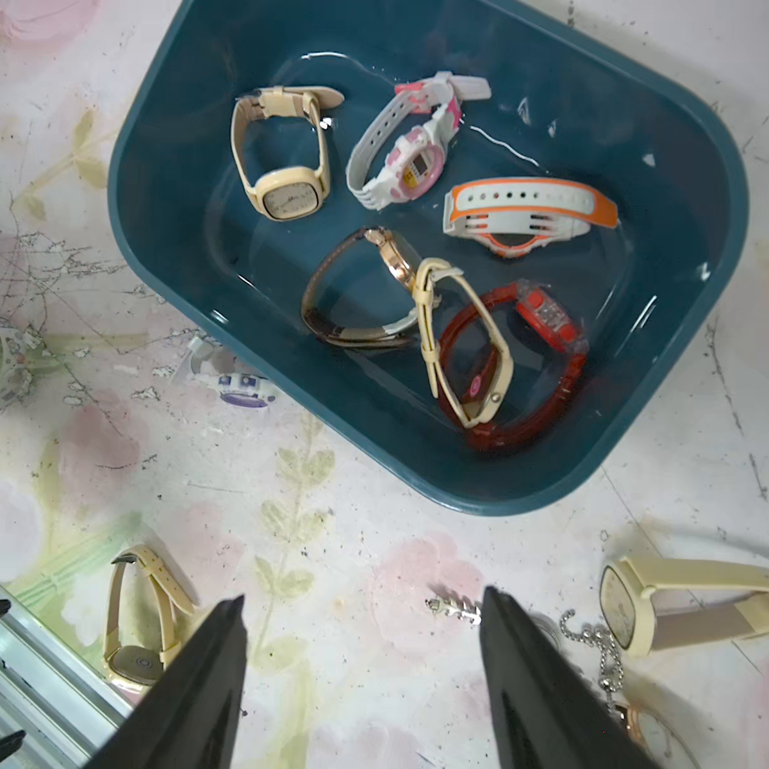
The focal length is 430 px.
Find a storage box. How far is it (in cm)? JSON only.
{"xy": [163, 219], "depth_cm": 22.6}
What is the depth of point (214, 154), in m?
0.243
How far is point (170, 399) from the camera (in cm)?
27.2
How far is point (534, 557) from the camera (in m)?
0.224
